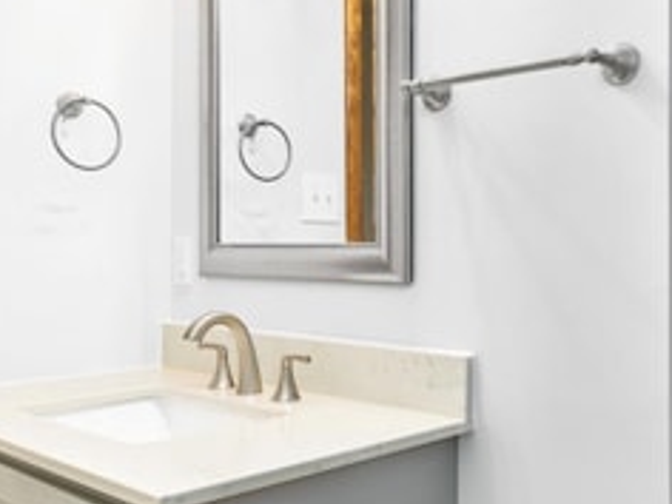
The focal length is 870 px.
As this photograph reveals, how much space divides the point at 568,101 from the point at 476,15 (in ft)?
0.81

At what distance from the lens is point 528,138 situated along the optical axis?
4.26 ft

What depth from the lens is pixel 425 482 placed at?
131 cm

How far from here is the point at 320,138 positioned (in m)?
1.70

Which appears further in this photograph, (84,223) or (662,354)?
(84,223)

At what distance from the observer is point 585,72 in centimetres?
123

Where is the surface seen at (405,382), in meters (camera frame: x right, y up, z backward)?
(0.12, -0.22, -1.45)

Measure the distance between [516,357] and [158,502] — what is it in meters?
0.59

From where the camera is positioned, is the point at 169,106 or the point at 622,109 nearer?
the point at 622,109

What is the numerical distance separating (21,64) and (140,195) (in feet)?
1.16

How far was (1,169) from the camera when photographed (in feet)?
6.06

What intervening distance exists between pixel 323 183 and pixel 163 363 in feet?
2.14

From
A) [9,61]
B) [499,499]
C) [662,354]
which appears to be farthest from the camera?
[9,61]

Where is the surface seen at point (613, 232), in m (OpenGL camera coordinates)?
(0.39, 0.03, -1.17)

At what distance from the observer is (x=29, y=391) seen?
1.79m

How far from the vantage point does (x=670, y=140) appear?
1.12 metres

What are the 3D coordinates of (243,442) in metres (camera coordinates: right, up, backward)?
(-0.13, -0.27, -1.23)

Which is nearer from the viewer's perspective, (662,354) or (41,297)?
(662,354)

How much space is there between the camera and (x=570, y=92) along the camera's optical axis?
1.25 metres

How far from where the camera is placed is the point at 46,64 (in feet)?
6.29

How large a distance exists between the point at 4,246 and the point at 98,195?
23 cm

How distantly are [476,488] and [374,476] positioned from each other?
0.67 feet

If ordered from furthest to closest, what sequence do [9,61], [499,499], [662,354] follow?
[9,61] → [499,499] → [662,354]
